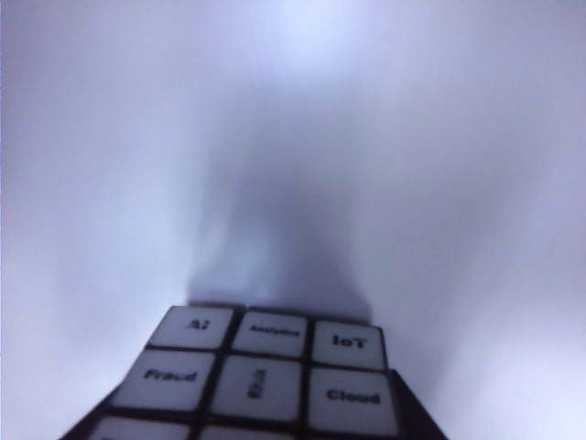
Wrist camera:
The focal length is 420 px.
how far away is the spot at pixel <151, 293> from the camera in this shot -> 4.7 inches.
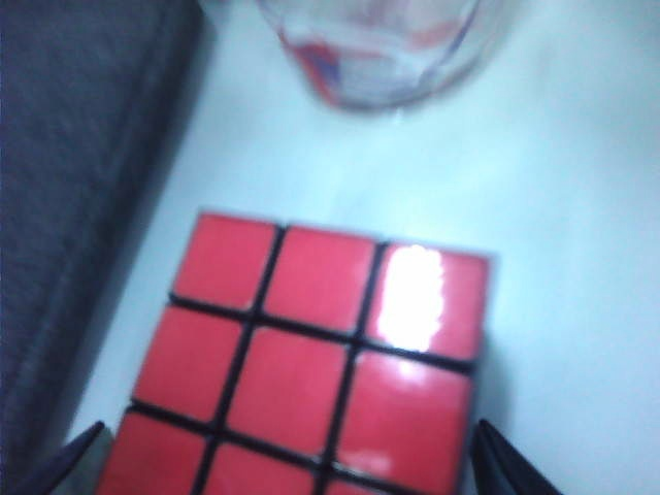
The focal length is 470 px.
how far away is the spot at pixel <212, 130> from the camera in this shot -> 7.0 inches.
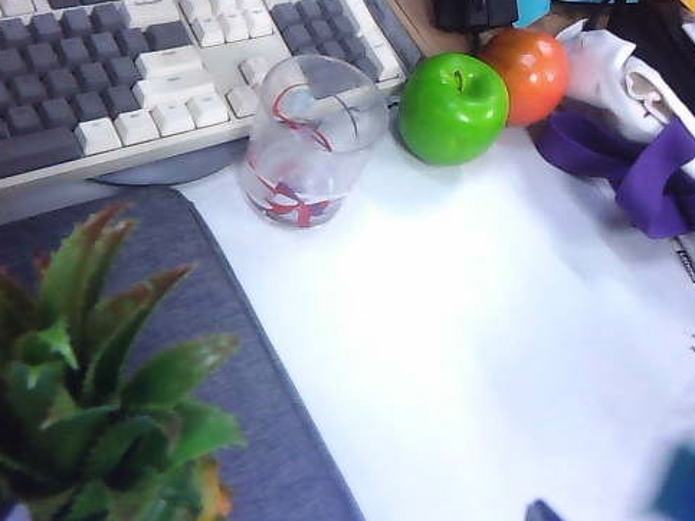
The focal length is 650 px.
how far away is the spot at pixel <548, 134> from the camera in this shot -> 21.2 inches.
